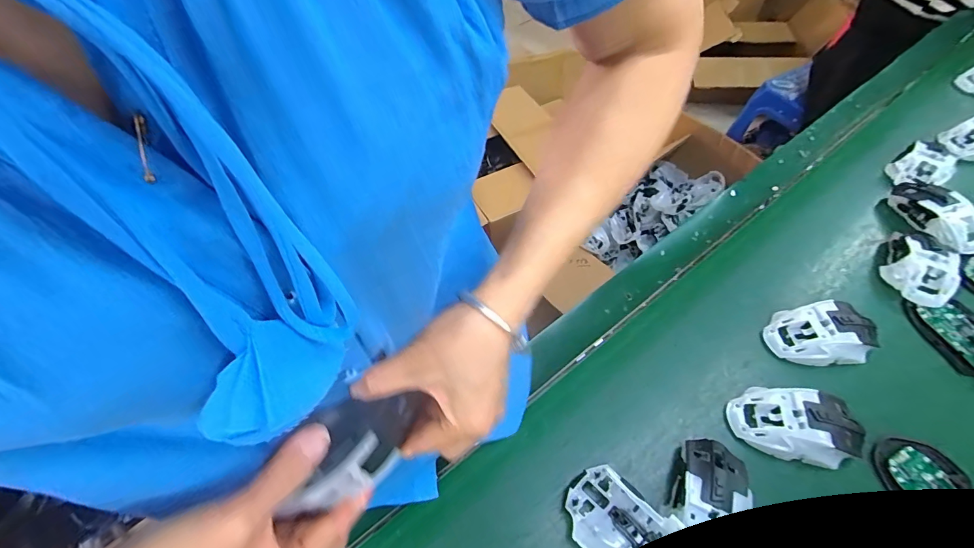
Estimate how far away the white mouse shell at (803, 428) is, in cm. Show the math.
Edge pixels: (724, 409), (864, 438)
Actual size ~ 13.9 cm
Size in the image = sqrt((864 - 724)**2 + (438 - 409)**2) = 143 px
Focal length ~ 410 px
Depth = focal length * actual size / size in the image = 410 * 13.9 / 143 = 39.9 cm
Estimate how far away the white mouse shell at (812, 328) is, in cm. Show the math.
Edge pixels: (761, 336), (877, 330)
Actual size ~ 12.7 cm
Size in the image = sqrt((877 - 761)**2 + (336 - 330)**2) = 116 px
Depth = focal length * actual size / size in the image = 410 * 12.7 / 116 = 44.9 cm
